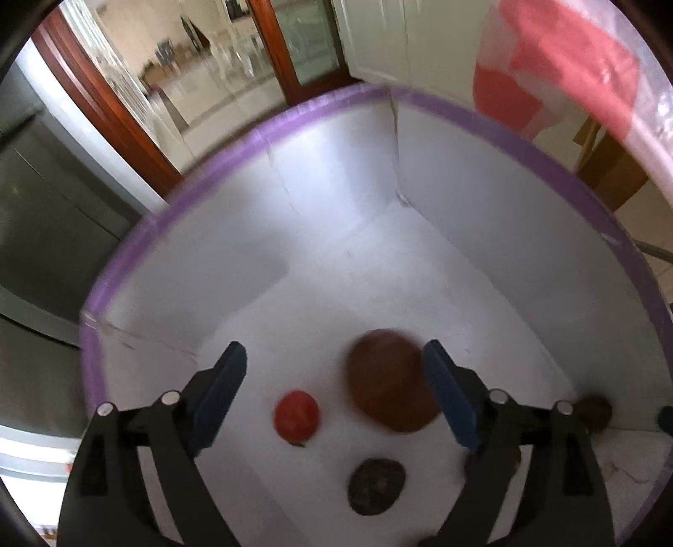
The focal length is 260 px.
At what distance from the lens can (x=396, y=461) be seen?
0.13 m

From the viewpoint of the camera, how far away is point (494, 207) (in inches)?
5.19

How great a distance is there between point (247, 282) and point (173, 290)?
0.190ft

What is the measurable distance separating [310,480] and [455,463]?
0.10 metres

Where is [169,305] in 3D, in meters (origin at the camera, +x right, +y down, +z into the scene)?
(-0.115, 0.020, 0.152)

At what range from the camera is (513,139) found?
90 mm

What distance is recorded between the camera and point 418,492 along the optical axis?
0.13 metres

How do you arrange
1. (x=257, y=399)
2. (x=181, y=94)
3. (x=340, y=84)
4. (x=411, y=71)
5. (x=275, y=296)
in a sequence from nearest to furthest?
(x=257, y=399)
(x=275, y=296)
(x=411, y=71)
(x=340, y=84)
(x=181, y=94)

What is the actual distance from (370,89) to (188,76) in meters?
3.67

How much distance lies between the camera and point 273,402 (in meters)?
0.17

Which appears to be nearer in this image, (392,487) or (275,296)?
(392,487)

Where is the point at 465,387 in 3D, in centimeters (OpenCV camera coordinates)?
(4.4, 3.7, 7.4)

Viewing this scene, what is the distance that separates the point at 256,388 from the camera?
0.586 feet

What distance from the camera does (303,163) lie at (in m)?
0.15

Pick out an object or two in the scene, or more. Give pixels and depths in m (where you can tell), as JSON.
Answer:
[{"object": "white box", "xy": [483, 219], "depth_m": 0.146}, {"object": "blurred brown fruit", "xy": [389, 381]}, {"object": "small red fruit", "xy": [296, 416], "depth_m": 0.138}]

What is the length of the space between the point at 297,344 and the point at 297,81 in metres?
1.28

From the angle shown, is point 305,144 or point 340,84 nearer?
point 305,144

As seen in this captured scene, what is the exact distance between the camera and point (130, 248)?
4.33 inches
